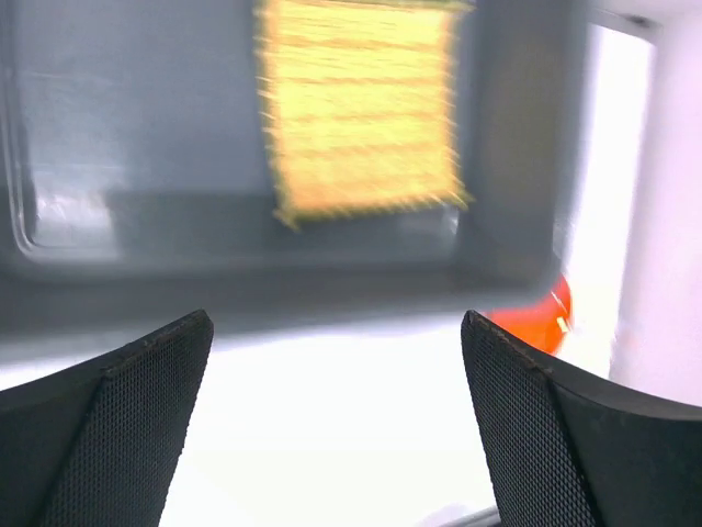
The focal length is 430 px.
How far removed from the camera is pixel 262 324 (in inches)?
11.94

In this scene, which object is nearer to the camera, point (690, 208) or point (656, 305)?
point (690, 208)

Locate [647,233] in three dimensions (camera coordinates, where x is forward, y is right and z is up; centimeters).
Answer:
(66.5, 46.3, 5.3)

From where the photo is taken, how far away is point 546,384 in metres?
0.084

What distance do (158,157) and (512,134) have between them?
341 mm

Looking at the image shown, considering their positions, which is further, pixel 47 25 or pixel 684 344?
pixel 684 344

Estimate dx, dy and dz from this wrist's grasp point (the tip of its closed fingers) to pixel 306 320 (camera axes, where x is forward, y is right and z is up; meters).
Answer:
(0.163, -0.026, -0.021)

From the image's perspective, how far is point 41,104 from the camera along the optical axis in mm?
335

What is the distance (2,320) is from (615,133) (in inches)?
29.90

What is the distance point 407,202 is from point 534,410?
40.5 centimetres

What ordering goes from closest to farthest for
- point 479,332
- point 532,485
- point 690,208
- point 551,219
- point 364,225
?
point 532,485, point 479,332, point 551,219, point 364,225, point 690,208

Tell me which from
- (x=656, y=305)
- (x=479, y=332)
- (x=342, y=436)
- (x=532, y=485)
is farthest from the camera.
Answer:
(x=656, y=305)

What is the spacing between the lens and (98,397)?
82mm

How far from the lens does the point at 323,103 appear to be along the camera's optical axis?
0.425 metres

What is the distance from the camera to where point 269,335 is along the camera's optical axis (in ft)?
1.003

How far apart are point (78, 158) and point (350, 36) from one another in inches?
10.82

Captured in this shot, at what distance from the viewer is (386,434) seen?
21.13 inches

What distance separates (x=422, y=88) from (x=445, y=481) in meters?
0.510

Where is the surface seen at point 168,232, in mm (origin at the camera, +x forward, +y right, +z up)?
(390, -166, 32)

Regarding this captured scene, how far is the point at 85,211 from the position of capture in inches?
14.13

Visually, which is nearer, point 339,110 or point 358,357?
point 339,110

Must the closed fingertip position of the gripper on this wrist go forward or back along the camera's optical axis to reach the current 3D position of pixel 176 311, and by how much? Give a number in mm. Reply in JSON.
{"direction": "forward", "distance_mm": 166}

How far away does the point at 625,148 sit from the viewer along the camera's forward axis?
65.5 centimetres

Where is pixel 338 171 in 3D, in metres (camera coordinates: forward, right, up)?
(0.441, -0.013, 0.098)

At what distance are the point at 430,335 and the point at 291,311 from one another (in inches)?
10.52

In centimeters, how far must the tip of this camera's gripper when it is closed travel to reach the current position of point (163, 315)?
20.1

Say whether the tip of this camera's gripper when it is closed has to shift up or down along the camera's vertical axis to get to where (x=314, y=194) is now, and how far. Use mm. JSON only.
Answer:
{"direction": "up", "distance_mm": 89}
